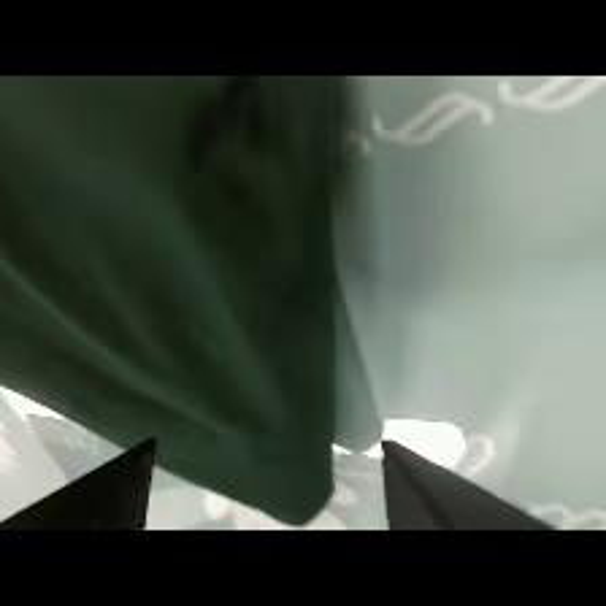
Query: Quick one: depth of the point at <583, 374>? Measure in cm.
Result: approximately 16.2 centimeters
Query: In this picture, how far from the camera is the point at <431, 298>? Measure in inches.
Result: approximately 7.1 inches
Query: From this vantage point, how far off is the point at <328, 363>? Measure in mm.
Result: approximately 216 millimeters
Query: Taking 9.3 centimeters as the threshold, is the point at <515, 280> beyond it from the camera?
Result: yes
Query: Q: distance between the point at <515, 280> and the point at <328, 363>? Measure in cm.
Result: approximately 7.3 centimeters
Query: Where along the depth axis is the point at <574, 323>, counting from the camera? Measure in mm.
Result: approximately 158 millimeters
